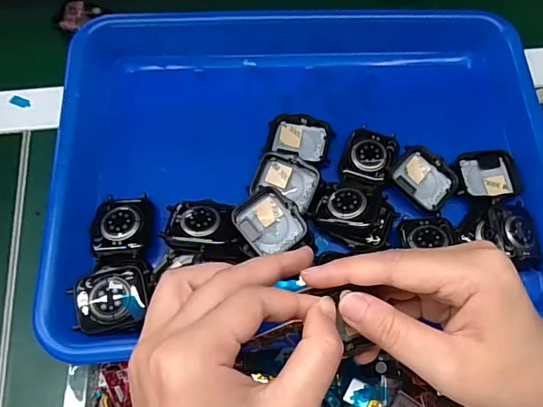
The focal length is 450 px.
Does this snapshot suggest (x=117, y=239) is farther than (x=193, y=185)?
No

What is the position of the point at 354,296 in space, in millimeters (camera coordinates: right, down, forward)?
(39, 43, 205)

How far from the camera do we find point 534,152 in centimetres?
29.7

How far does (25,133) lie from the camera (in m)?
0.362

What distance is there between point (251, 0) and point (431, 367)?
1.115m

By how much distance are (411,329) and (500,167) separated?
17.9 cm

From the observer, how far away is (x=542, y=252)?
278mm

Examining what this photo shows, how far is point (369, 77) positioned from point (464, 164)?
0.101m

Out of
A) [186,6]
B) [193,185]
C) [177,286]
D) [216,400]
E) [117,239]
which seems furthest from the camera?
[186,6]

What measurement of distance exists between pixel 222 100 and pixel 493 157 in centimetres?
20.4

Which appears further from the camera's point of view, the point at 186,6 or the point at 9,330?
the point at 186,6

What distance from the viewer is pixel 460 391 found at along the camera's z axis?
178 mm

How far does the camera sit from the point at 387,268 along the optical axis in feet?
0.633

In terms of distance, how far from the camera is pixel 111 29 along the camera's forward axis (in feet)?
1.134

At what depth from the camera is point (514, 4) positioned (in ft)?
2.778

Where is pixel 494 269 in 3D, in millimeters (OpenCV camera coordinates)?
(95, 28, 181)

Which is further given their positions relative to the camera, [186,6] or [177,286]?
[186,6]

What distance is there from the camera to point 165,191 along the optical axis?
32.1cm

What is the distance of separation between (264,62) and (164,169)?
0.385ft

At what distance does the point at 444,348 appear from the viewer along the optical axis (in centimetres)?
18.1

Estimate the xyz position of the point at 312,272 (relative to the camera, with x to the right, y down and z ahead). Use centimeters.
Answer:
(1.9, 3.2, 20.4)

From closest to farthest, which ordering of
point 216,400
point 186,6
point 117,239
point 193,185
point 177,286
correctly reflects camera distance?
point 216,400
point 177,286
point 117,239
point 193,185
point 186,6

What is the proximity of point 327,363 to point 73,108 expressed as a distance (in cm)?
24.7
